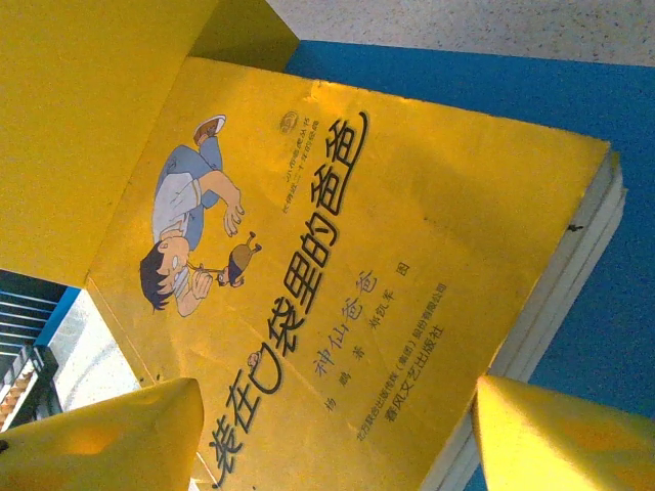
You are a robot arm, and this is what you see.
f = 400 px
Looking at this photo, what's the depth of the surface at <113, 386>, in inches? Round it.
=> Estimated at 20in.
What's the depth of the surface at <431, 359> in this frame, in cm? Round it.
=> 10cm from the camera.
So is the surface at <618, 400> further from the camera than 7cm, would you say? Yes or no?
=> yes
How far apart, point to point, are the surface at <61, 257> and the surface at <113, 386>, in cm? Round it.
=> Close to 35cm.
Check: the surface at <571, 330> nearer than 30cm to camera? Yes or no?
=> yes
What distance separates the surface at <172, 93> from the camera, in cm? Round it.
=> Approximately 22cm.
